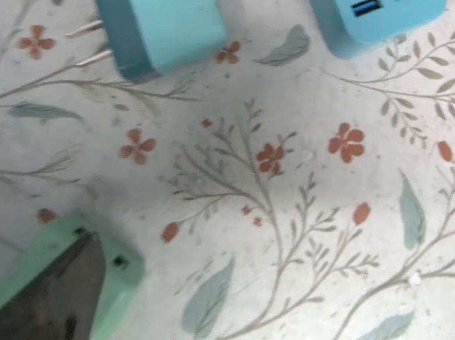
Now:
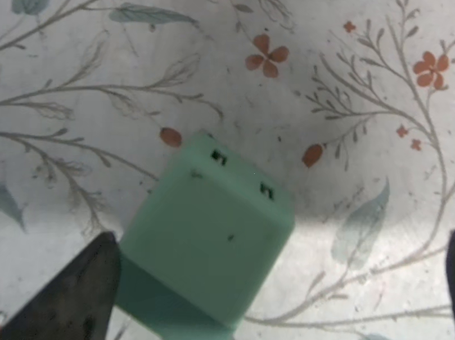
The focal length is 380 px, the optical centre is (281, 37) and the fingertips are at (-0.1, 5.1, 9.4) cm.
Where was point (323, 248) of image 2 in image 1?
[174, 318]
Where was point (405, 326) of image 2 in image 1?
out of view
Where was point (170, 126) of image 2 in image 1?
[48, 207]
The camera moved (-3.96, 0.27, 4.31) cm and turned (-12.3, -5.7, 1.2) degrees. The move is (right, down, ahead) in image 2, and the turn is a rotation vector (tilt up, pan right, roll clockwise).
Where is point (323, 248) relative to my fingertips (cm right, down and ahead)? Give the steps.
Same point in image 1: (174, 318)
Lens distortion: small
With the camera's turn undone = (174, 318) rotated by (12.3, 5.7, -1.2) degrees = (228, 205)
Parallax in x = 228 - 323 = -95 px
Pixels from centre = 228 - 281 = -53 px
Depth = (focal length × move right - pixels from centre × move ahead) / parallax = (380 × (-3.96) - (-53) × 4.31) / (-95) = (-1504.8 - (-228.43)) / (-95) = -1276.37 / (-95) = 13.4 cm
Right of the camera ≈ 1.5 cm
Down from the camera ≈ 7.0 cm
From the fingertips = (right, down, depth) - fingertips = (1.5, 7.0, 13.4) - (-0.1, 5.1, 9.4) = (1.6, 1.9, 4.0) cm
Between the fingers? no
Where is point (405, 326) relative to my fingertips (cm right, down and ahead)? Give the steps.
Same point in image 1: out of view, so can't triangulate
Estimated depth ≈ 13.4 cm
Right of the camera ≈ 4.4 cm
Down from the camera ≈ 9.6 cm
From the fingertips = (right, down, depth) - fingertips = (4.4, 9.6, 13.4) - (-0.1, 5.1, 9.4) = (4.5, 4.5, 4.0) cm
Between the fingers? no
